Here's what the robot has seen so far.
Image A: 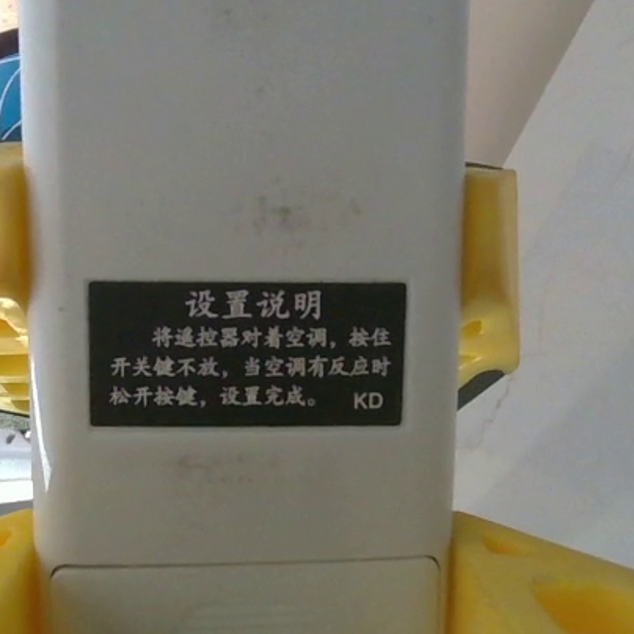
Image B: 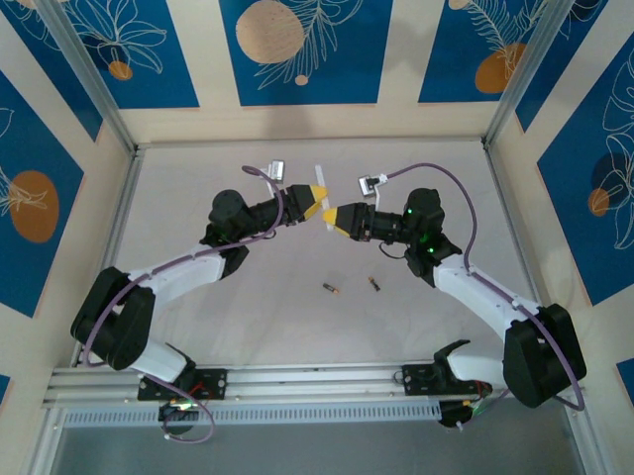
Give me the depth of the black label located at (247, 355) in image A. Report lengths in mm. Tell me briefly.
Close to 73 mm.
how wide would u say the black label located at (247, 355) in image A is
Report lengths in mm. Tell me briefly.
Approximately 17 mm.
